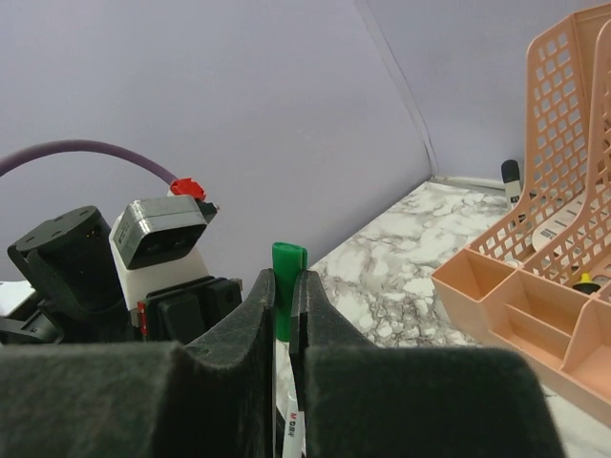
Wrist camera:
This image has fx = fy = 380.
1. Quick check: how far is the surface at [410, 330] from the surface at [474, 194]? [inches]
around 13.9in
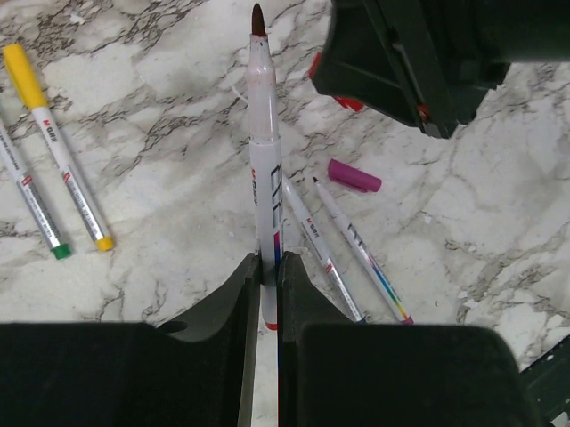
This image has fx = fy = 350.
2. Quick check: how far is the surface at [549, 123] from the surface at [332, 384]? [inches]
around 14.0in
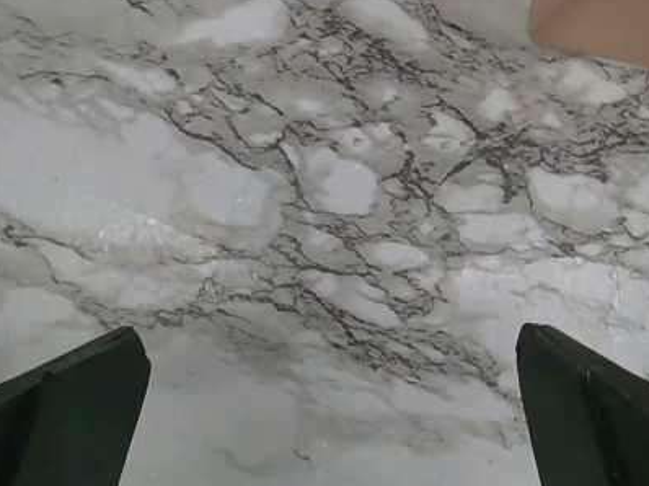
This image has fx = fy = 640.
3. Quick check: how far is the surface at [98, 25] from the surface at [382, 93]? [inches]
around 4.2in
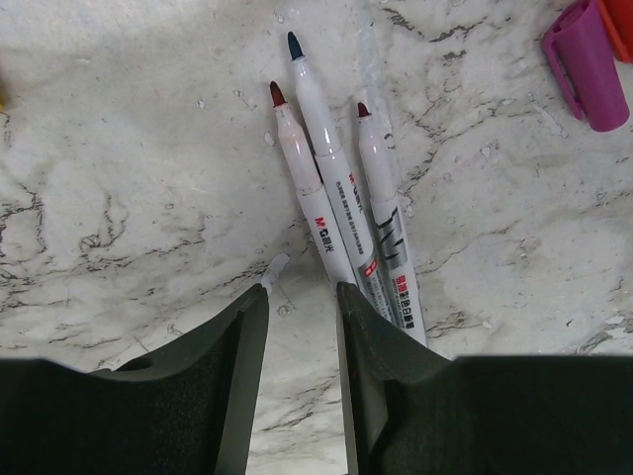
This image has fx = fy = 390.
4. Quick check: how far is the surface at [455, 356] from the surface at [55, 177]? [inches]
around 7.4in
